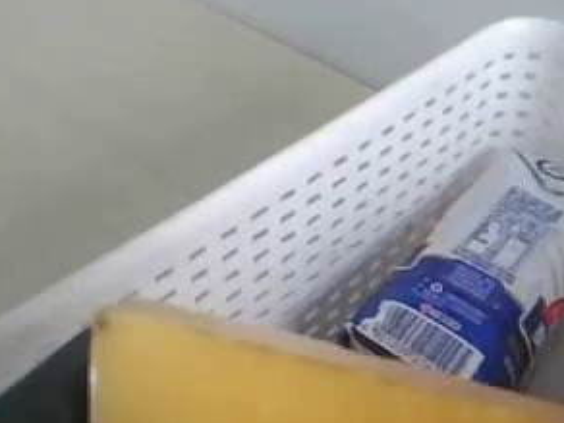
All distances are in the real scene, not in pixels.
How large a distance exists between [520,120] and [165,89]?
165 millimetres

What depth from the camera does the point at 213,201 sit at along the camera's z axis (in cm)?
23.2

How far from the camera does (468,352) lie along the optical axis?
24.7 centimetres

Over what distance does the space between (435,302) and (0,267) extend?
15.8 cm

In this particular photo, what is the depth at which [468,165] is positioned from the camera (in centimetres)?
31.4

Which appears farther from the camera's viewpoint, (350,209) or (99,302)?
(350,209)

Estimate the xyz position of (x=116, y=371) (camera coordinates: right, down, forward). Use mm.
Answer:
(-15, 15, 93)

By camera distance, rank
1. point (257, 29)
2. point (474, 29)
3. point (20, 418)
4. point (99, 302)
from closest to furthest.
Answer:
point (20, 418) < point (99, 302) < point (474, 29) < point (257, 29)

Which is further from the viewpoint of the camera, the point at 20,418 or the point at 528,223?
the point at 528,223

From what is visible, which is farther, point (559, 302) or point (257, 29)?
point (257, 29)

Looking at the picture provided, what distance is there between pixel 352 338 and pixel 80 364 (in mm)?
153

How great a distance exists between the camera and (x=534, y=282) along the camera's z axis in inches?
10.50

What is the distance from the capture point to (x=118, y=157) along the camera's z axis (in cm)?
38.1

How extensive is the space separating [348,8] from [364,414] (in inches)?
13.08

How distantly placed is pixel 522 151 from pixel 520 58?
3.3 centimetres

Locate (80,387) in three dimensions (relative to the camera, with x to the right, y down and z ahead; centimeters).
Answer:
(-2.0, 1.8, 10.3)

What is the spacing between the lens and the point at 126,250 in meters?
0.219

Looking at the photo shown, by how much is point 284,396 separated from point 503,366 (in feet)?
0.573

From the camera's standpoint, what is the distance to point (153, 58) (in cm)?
43.0

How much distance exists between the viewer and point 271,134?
1.289 ft

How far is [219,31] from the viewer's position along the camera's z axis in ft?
1.462

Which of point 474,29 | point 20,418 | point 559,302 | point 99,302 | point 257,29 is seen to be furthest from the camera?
point 257,29

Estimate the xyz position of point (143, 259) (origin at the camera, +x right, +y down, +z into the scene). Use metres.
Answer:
(-0.030, 0.011, 0.221)
